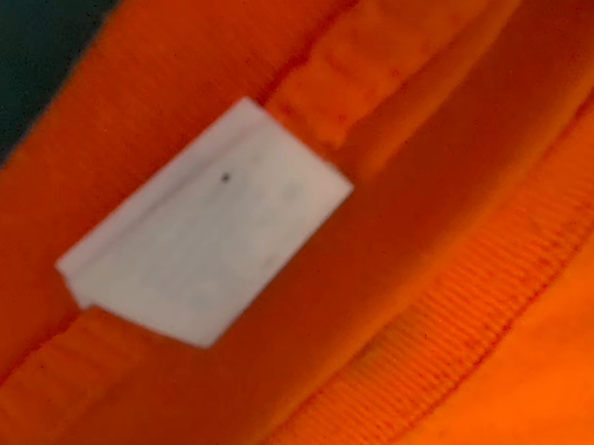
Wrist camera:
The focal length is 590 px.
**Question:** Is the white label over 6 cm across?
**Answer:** no

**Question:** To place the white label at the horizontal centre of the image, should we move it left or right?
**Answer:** right

